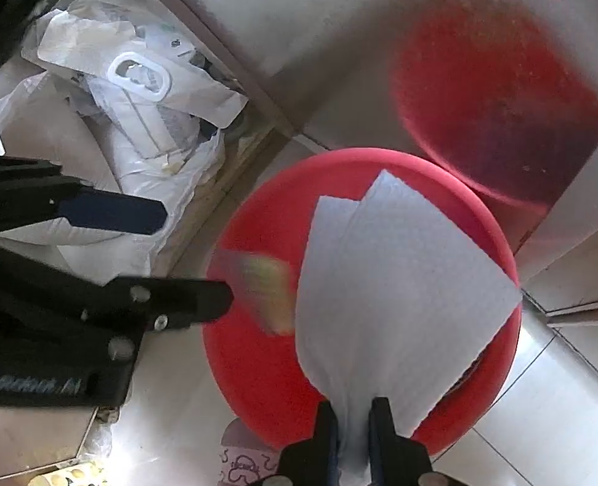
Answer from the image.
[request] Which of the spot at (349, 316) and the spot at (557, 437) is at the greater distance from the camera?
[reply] The spot at (557, 437).
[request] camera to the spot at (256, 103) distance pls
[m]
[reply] 0.345 m.
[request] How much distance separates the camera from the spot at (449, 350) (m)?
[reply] 0.110 m.
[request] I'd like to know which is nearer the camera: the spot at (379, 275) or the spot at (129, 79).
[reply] The spot at (379, 275).
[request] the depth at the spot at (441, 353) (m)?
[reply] 0.111 m.
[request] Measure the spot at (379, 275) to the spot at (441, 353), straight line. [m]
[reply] 0.034 m.
